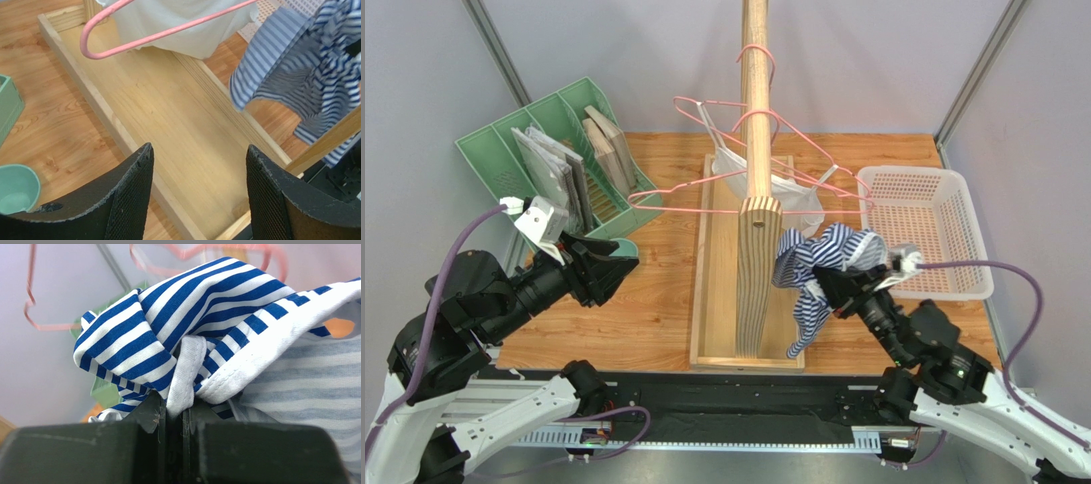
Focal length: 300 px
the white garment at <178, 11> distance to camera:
47.0 cm
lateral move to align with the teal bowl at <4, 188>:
left by 30.4 cm
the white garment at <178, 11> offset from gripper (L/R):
left by 3.8 cm
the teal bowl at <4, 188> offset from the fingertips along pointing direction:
12.1 cm
